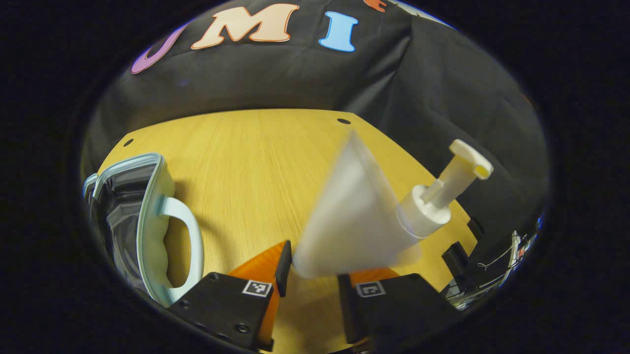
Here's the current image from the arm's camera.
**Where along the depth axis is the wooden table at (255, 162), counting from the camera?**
It's roughly 27.7 centimeters from the lens.

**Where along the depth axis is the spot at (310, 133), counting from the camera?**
It's roughly 40.4 centimeters from the lens.

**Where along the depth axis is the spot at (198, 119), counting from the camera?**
It's roughly 38.1 centimeters from the lens.

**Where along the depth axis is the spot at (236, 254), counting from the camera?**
It's roughly 14.9 centimeters from the lens.

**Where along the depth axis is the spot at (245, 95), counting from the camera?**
It's roughly 43.8 centimeters from the lens.

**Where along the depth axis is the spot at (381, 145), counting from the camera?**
It's roughly 44.0 centimeters from the lens.

